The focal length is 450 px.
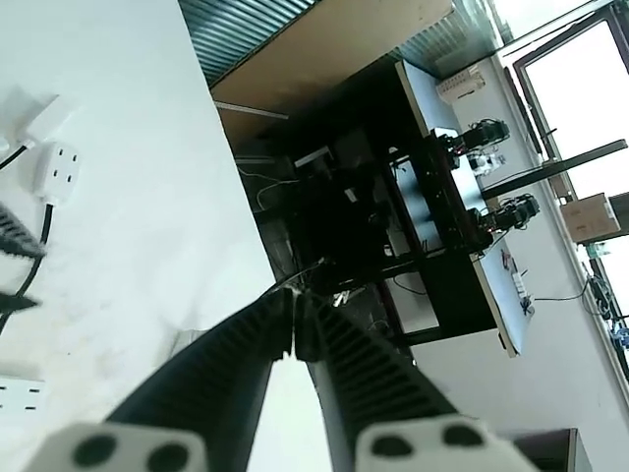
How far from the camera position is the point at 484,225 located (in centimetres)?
153.4

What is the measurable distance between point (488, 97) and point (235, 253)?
5.871 feet

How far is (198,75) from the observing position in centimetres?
71.5

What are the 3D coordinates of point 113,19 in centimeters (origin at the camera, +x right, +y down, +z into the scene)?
(-26.4, -28.4, 60.4)

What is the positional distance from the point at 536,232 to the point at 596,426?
3.028 ft

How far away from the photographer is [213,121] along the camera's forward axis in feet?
2.30

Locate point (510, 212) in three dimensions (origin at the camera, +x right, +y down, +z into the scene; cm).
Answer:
(72.6, -6.1, 161.7)

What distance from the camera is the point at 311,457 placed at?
0.57 metres

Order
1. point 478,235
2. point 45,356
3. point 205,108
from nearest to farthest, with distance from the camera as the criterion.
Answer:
point 45,356, point 205,108, point 478,235

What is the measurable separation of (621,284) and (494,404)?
0.82m

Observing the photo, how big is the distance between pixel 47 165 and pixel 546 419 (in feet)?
7.81

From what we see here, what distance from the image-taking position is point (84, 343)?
0.40 metres

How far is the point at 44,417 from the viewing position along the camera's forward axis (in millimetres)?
349

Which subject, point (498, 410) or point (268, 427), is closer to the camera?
point (268, 427)

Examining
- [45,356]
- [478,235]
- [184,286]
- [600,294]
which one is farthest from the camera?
[600,294]

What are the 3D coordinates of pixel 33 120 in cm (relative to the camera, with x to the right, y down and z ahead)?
(-27.7, -11.0, 45.1)

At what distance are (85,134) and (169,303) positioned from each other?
20.9 cm

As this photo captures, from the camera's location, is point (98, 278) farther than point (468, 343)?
No

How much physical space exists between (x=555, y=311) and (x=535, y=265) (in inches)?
9.06

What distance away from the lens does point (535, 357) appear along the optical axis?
2.12 meters

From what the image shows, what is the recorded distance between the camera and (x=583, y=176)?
1.93 metres

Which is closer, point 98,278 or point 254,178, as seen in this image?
point 98,278

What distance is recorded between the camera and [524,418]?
85.49 inches
